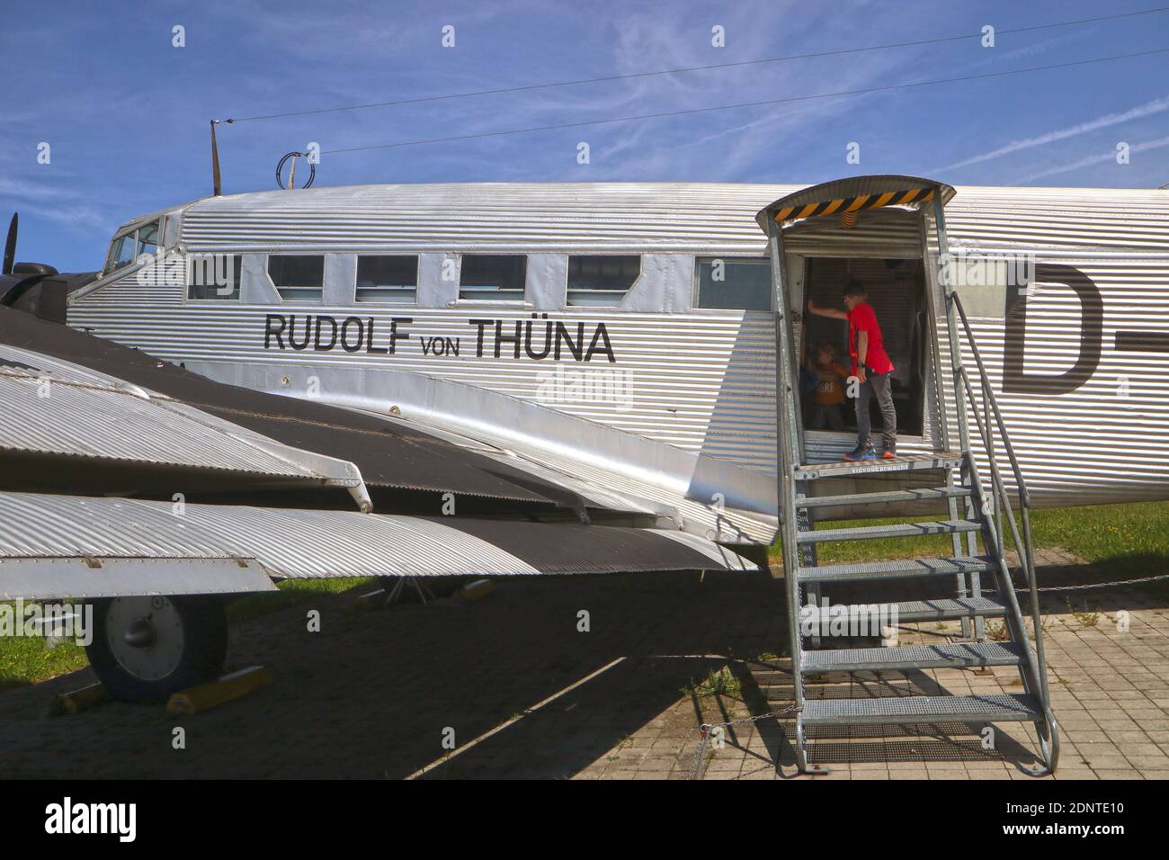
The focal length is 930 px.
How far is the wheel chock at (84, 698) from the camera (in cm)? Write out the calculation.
Endpoints: (57, 708), (105, 691)
Actual size ≈ 36.9 cm
Apparent size = sqrt((105 - 57)^2 + (708 - 691)^2) = 51 px
Depth = focal length * actual size / apparent size = 930 * 36.9 / 51 = 672.9 cm
